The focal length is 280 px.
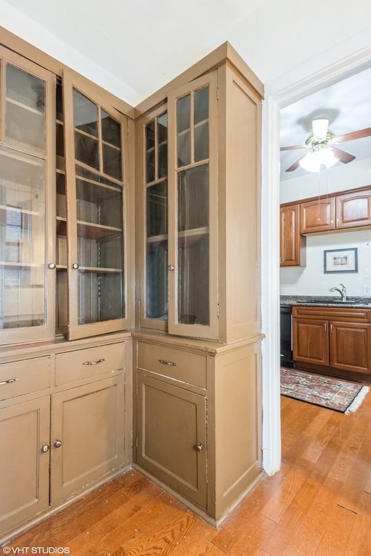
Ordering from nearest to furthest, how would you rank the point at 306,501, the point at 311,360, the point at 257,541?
the point at 257,541, the point at 306,501, the point at 311,360

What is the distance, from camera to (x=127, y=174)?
192cm

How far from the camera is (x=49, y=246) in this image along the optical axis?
152cm

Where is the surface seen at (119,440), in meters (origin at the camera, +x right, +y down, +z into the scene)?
(-0.41, 1.01, 1.72)

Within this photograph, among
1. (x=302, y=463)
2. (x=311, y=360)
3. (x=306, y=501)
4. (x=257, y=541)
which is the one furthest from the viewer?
(x=311, y=360)

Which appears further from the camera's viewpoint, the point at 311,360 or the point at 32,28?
the point at 311,360

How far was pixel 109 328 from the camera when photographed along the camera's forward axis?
174 centimetres

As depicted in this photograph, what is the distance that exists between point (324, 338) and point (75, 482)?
10.3 ft

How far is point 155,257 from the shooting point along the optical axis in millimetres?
1854

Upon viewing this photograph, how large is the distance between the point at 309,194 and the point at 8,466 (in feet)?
14.6

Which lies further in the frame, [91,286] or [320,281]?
[320,281]

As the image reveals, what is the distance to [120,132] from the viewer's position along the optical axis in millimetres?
1893

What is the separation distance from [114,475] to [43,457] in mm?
500

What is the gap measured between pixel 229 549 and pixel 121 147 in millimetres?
2280

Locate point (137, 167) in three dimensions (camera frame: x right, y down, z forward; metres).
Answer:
(-0.34, -0.77, 1.93)

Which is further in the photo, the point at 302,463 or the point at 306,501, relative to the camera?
the point at 302,463

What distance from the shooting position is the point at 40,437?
1.38 metres

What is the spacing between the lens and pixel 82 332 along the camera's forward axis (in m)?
1.57

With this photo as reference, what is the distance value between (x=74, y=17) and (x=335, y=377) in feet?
13.6

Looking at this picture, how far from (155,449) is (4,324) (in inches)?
43.7

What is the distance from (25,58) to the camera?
4.78ft

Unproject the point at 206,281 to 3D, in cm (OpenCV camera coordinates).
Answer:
(11, 2, 151)

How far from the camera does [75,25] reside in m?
1.60
